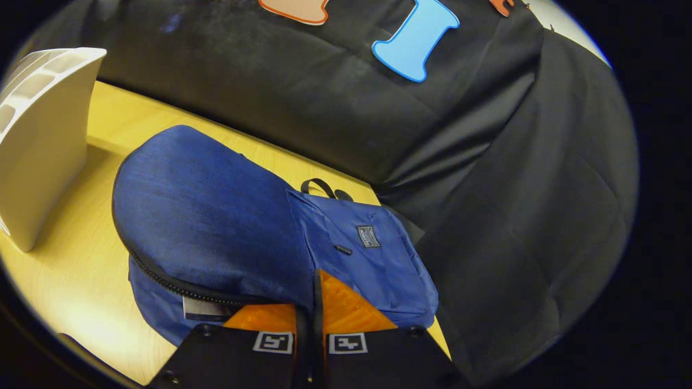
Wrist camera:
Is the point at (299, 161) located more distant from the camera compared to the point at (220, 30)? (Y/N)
Y
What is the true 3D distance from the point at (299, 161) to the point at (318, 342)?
54.4 centimeters
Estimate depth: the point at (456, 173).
67.6 centimeters
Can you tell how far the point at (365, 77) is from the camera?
44.7 centimeters
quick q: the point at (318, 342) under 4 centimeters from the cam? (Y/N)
N
